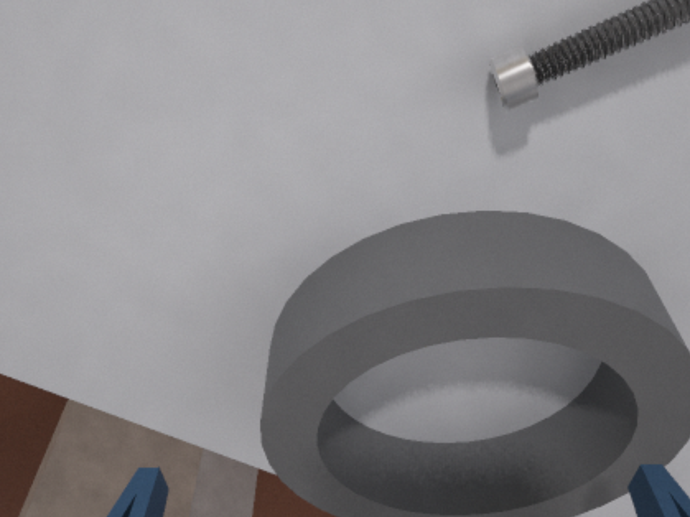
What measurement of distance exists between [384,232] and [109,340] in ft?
0.261

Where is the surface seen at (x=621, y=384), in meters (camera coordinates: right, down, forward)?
(0.068, 0.031, 0.144)

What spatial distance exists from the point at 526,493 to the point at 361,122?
11.6 centimetres

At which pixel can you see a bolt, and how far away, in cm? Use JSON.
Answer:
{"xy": [624, 30], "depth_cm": 9.6}

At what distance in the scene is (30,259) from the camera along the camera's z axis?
0.446 feet

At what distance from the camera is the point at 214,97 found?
0.111 m

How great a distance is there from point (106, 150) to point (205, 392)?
7.9 cm

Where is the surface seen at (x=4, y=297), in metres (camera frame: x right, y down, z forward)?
(-0.084, 0.010, 0.144)

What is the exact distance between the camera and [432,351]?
0.156m

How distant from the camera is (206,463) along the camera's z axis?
1.567 metres

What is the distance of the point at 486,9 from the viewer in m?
0.101

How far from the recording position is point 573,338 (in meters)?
0.117

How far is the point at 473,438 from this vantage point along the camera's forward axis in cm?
18.2

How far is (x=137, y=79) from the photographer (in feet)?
0.356
